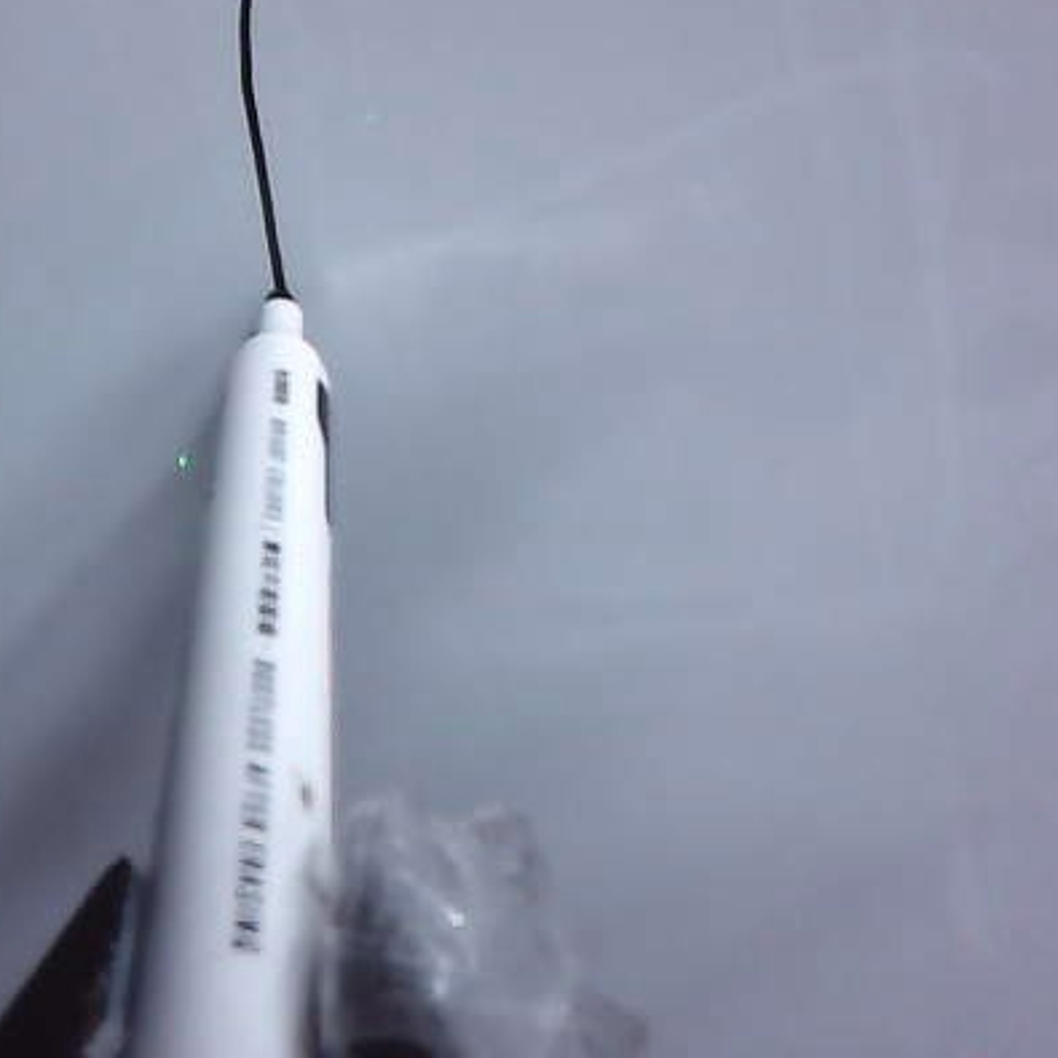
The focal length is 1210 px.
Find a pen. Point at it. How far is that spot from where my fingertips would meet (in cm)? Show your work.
Where the fingertips would meet: pixel (247, 885), depth ≈ 9.6 cm
Pen: pixel (258, 630), depth ≈ 10.9 cm
Ahead = object depth - fingertip depth = 10.9 - 9.6 = 1.3 cm
Right of the fingertips ≈ 0.0 cm
Down from the fingertips ≈ -1.8 cm
Straight-line distance = √(ahead² + right² + down²) = √(1.3² + 0.0² + (-1.8)²) = 2.2 cm
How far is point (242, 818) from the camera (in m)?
0.09
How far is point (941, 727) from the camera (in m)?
0.18
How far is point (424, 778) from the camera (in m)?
0.20
